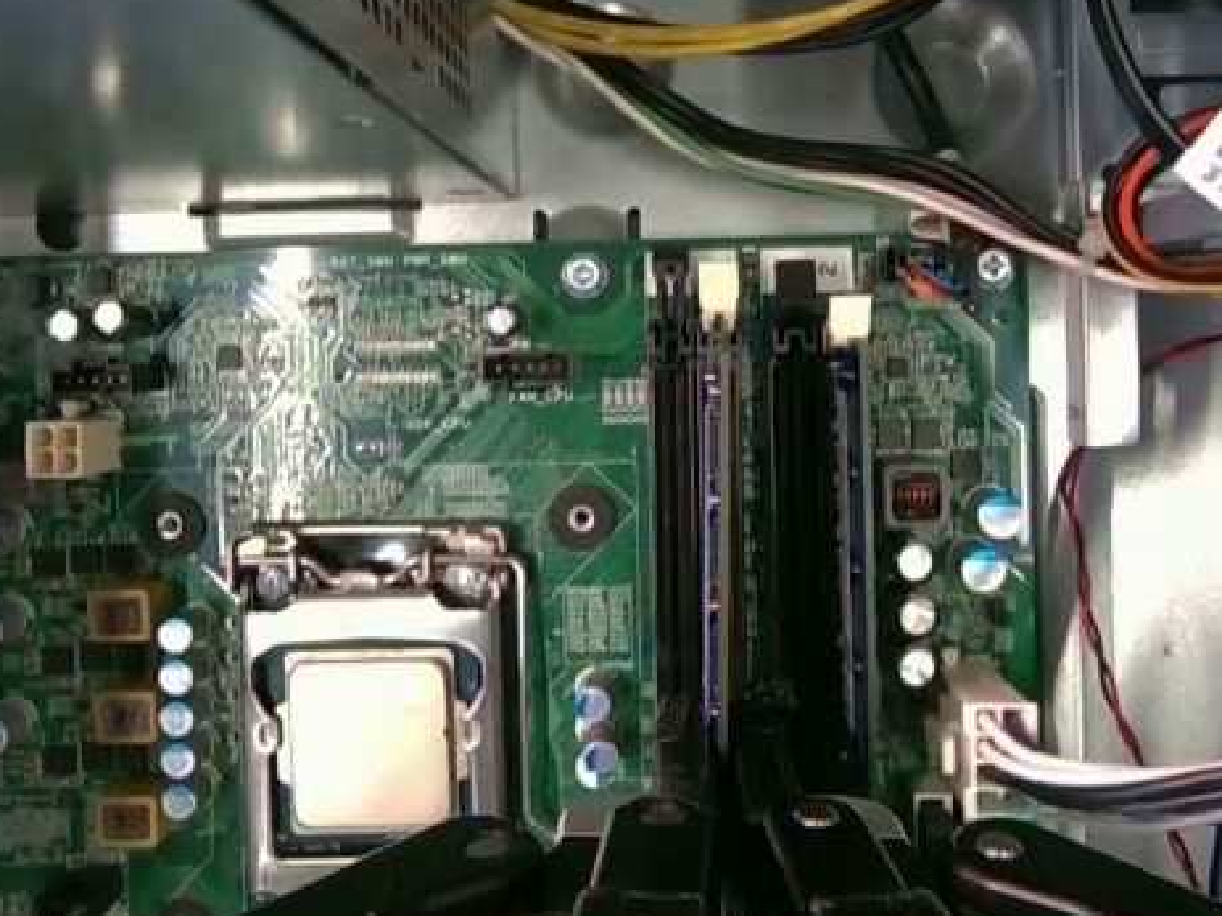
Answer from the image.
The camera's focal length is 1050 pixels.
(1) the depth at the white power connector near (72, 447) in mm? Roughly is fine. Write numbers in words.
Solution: one hundred eighty millimetres
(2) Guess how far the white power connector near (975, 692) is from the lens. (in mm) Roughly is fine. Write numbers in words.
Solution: one hundred sixty-seven millimetres
